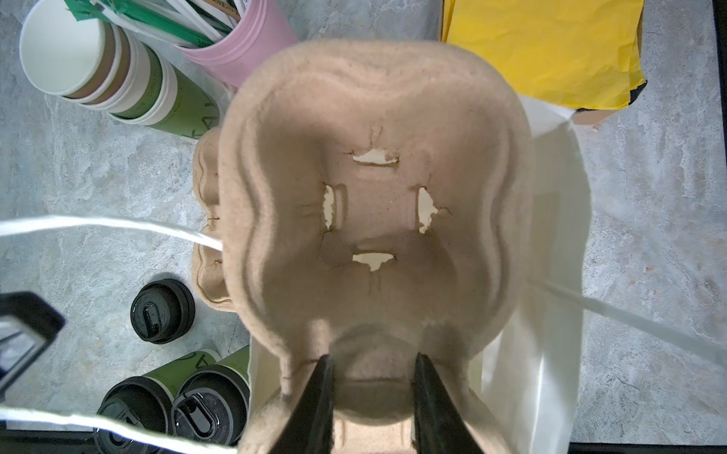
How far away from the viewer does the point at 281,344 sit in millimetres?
88

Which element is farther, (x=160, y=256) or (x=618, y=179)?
(x=160, y=256)

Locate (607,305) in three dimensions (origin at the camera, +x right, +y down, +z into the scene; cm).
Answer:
(30.1, 9.9, 32.9)

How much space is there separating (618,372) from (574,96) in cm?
32.8

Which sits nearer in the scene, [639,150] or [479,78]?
[479,78]

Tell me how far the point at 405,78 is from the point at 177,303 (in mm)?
450

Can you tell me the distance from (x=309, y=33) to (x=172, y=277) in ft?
1.352

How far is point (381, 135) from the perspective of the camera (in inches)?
4.28

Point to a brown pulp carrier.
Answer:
(374, 197)

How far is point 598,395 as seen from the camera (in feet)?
1.080

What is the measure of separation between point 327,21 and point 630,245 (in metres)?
0.502

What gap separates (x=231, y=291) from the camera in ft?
0.284

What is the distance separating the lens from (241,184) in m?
0.082

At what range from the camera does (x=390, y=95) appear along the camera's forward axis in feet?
0.283

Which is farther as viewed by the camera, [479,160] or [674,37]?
[674,37]

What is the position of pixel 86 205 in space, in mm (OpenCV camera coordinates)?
(-477, -28, 424)

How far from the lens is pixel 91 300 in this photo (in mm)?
421

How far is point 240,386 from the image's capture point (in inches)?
11.02
